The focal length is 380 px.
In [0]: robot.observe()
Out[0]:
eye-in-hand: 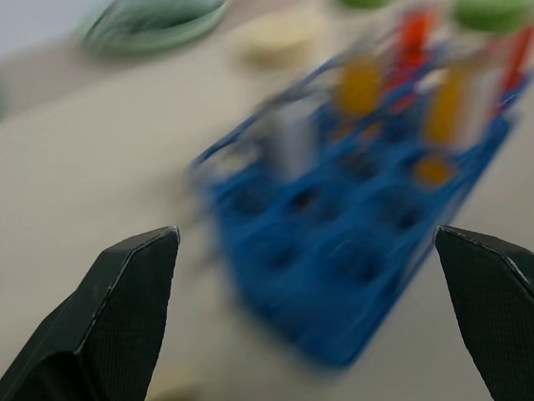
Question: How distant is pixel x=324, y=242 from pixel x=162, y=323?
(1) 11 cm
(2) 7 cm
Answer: (1)

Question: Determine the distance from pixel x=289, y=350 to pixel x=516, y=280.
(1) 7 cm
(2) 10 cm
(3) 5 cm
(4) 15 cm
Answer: (4)

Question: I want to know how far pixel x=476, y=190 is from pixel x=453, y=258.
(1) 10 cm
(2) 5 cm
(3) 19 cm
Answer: (3)

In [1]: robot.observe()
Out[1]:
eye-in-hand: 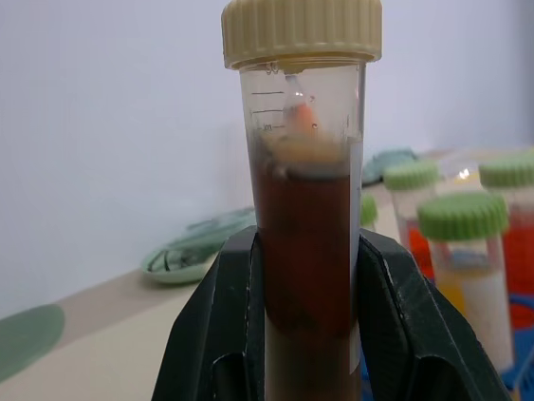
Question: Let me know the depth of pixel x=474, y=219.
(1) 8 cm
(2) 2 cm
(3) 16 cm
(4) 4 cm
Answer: (3)

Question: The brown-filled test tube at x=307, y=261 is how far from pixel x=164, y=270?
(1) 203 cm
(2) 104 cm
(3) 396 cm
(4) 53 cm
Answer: (4)

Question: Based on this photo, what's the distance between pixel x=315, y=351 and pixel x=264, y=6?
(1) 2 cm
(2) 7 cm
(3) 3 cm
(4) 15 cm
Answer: (2)

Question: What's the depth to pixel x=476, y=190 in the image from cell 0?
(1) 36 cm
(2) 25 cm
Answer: (2)

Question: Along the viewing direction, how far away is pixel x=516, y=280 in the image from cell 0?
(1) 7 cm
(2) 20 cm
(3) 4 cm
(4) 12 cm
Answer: (1)

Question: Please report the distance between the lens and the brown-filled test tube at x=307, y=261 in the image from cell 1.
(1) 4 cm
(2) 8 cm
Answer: (2)

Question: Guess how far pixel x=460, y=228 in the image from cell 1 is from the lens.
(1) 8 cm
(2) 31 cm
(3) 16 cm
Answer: (3)

